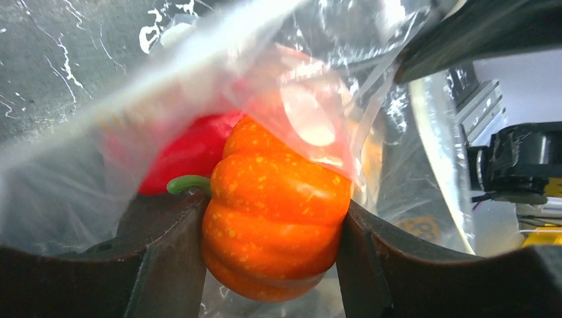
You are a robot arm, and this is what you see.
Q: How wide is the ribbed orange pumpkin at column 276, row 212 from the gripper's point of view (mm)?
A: approximately 53 millimeters
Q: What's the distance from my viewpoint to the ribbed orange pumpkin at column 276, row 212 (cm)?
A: approximately 9.4 centimeters
